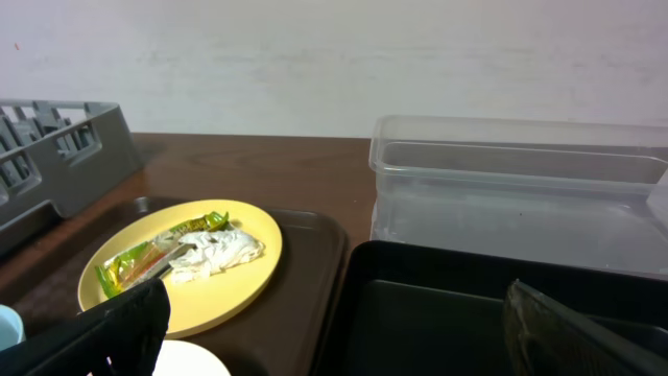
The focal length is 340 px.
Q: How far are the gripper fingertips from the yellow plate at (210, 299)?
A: 0.241 meters
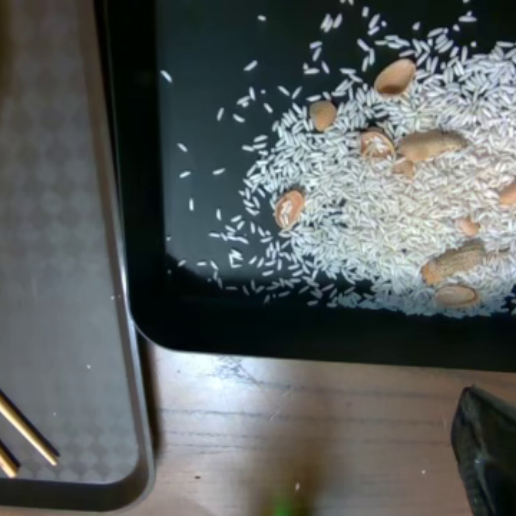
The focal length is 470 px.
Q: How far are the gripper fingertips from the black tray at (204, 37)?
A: 0.184 meters
